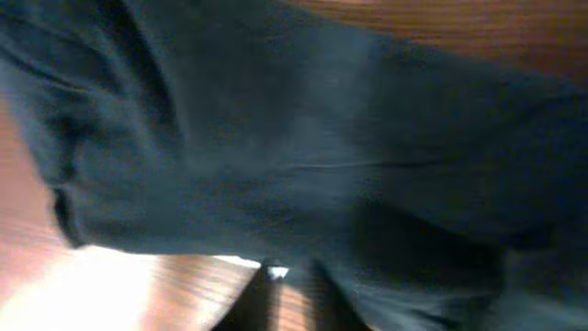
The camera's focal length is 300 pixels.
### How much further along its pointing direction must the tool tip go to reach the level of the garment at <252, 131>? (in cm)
9.8 centimetres more.

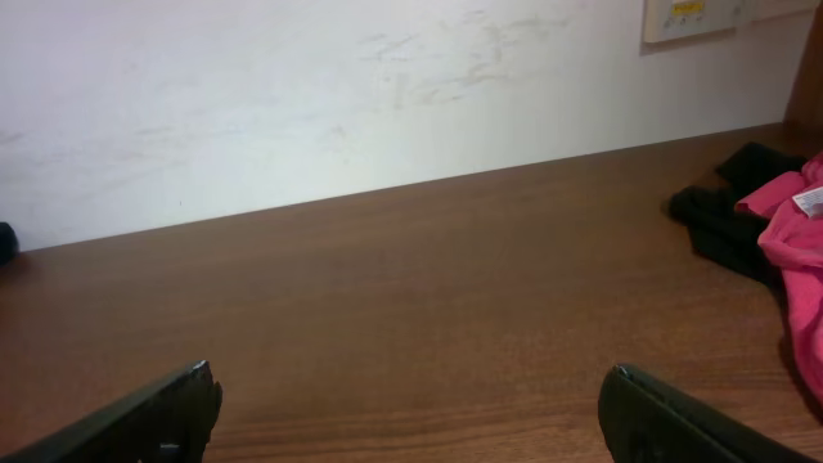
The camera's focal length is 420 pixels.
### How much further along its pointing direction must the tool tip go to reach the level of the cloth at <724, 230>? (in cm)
27.0 centimetres more.

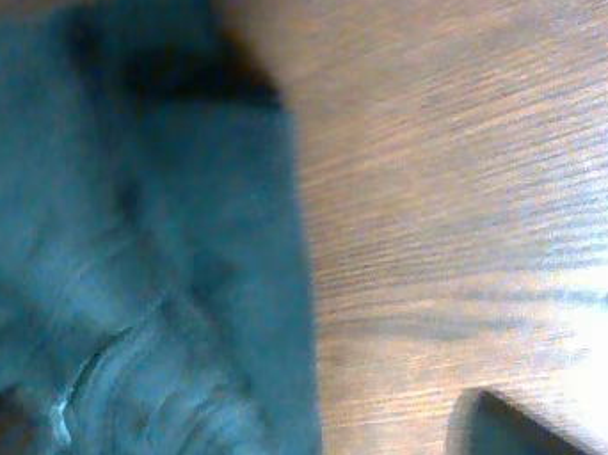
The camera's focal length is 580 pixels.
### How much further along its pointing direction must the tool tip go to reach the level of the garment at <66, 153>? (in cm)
12.4 centimetres more.

